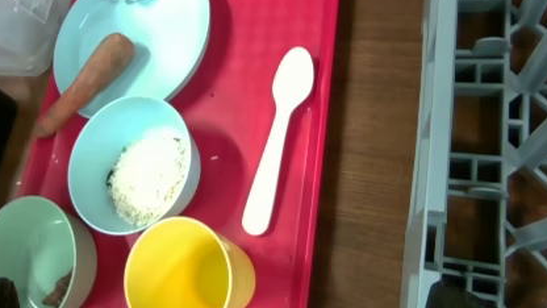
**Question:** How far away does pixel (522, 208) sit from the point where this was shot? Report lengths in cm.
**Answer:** Roughly 31 centimetres.

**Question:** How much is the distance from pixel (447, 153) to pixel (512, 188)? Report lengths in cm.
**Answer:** Close to 11 centimetres.

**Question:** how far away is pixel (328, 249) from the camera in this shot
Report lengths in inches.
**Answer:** It's about 13 inches away.

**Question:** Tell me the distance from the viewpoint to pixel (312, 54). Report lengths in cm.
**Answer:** Looks like 37 centimetres.

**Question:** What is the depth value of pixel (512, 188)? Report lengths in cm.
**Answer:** I'd say 31 centimetres.

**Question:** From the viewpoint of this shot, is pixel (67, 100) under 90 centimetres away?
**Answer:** yep

